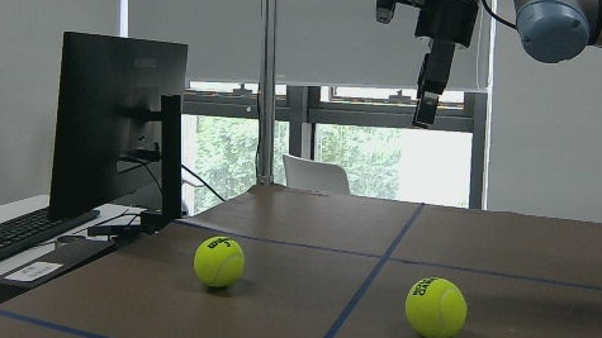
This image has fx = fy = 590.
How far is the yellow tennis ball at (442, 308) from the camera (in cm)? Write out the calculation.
True size ≈ 6.8 cm
Opposite edges: (406, 308), (467, 308)
Size in pixels = 467 - 406 = 61 px
Depth = focal length · true size / size in pixels = 590 · 6.8 / 61 = 65.8 cm
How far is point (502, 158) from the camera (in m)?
2.316
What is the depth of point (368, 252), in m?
0.966
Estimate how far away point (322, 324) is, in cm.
70.0
